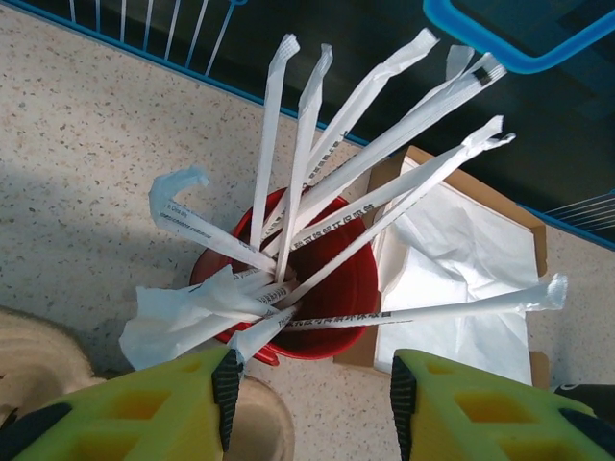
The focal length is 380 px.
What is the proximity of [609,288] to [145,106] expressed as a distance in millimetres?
676

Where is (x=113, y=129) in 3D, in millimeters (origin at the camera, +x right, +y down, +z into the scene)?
(-151, -79, 289)

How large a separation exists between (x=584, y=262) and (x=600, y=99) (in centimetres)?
31.8

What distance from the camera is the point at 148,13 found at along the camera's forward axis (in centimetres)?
29.1

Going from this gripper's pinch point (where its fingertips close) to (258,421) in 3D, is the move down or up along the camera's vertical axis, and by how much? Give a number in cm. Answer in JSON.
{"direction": "down", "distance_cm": 7.4}

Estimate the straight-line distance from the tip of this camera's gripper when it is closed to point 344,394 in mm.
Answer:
258

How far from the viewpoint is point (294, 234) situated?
233mm

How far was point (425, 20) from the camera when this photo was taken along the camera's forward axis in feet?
0.892

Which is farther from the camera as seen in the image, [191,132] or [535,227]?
[535,227]

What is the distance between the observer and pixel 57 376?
0.169m

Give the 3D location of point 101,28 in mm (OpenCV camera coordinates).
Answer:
(-171, -168, 308)

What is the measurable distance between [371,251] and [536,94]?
0.232m

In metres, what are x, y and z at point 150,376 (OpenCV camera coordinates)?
(-0.031, 0.029, 0.074)

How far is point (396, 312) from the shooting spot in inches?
7.83

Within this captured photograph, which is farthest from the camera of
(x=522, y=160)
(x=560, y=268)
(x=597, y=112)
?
(x=560, y=268)

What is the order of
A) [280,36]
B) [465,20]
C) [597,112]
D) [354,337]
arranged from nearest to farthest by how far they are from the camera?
[354,337]
[465,20]
[280,36]
[597,112]

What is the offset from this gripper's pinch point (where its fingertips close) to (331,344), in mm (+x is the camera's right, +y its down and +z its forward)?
(12, 30, 118)

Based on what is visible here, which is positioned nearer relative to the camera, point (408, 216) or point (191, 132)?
point (191, 132)

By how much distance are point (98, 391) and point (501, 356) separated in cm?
38.0

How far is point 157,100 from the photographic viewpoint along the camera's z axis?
0.311 meters

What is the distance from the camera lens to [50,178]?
0.262 meters

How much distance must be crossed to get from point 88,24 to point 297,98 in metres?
0.186

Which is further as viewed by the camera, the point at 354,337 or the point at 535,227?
the point at 535,227

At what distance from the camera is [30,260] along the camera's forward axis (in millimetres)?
245

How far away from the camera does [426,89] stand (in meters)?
0.337

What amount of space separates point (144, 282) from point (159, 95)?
0.157m

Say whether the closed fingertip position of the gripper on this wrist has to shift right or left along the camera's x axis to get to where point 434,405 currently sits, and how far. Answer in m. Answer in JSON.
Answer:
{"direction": "right", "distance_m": 0.020}
